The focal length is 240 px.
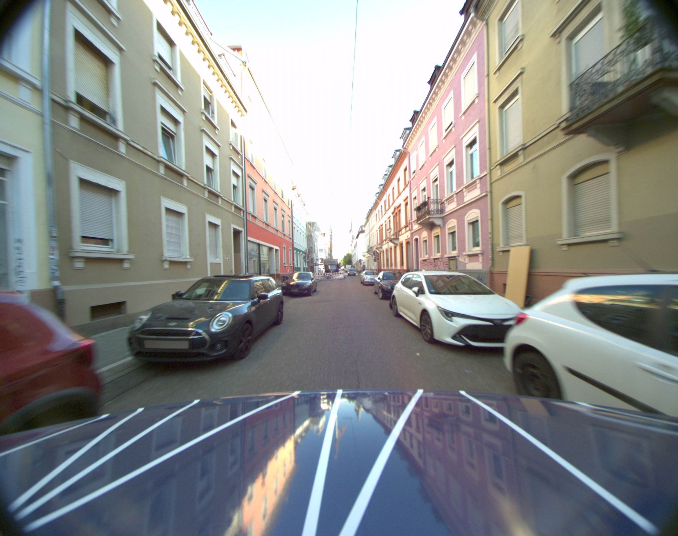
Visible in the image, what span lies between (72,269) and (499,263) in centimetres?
1261

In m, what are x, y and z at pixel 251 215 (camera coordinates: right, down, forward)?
(-5.76, -3.55, 15.42)

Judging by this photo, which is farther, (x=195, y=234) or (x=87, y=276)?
(x=195, y=234)

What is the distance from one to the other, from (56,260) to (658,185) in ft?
39.3

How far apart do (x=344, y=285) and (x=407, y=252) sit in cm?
666

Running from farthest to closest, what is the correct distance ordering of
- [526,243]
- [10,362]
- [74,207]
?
1. [526,243]
2. [74,207]
3. [10,362]

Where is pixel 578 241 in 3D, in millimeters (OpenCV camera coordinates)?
(6224, -745, 6218)

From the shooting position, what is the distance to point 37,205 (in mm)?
4648

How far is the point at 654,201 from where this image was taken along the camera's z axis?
4.54 m

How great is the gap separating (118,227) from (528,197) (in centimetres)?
1202

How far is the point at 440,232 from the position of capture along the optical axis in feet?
47.5

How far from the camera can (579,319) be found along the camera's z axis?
83.0 inches

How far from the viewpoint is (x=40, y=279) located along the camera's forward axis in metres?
4.68

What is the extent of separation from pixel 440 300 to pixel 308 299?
380 inches

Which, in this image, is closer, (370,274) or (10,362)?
(10,362)

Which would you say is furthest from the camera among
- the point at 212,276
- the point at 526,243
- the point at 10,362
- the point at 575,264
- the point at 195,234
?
the point at 212,276

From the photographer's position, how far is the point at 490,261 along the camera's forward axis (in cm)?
966

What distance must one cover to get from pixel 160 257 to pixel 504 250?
39.0 ft

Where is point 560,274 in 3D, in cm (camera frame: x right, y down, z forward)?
(609, 10, 657)

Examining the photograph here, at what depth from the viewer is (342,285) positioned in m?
23.2

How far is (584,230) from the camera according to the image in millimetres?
6049

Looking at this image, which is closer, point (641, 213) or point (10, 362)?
point (10, 362)

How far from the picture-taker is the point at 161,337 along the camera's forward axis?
355 cm
